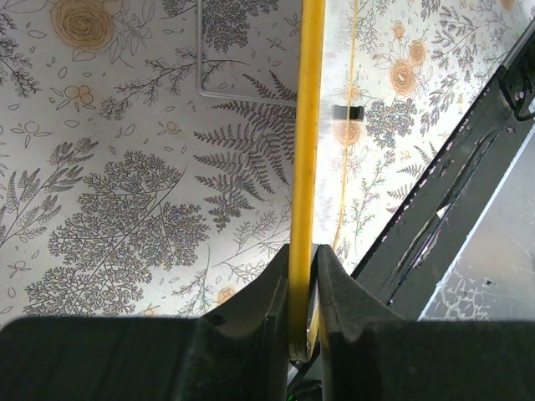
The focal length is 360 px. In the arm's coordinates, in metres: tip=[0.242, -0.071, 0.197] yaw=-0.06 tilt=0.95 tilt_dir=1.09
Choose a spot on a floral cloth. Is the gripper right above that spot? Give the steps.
Floral cloth: at (123, 179)
Where the gripper would land: (198, 220)
Error right in the picture: about -0.058 m
Error up in the picture: about 0.035 m
Picture right, in the arm's axes = (cos(yaw), sin(yaw)) = (cos(-0.06), sin(-0.06)) = (0.998, -0.060)
Picture up, in the arm's axes = (-sin(yaw), cos(yaw)) = (0.060, 0.998)
Move = error right * picture right + error up * picture up = -0.058 * (0.998, -0.060) + 0.035 * (0.060, 0.998) = (-0.056, 0.038) m
New position = tip + move = (0.242, -0.071) + (-0.056, 0.038) = (0.186, -0.033) m
Distance to move = sqrt((-0.056)^2 + 0.038^2) = 0.068 m
Lined up (within 0.02 m)? 0.068 >= 0.02, so no
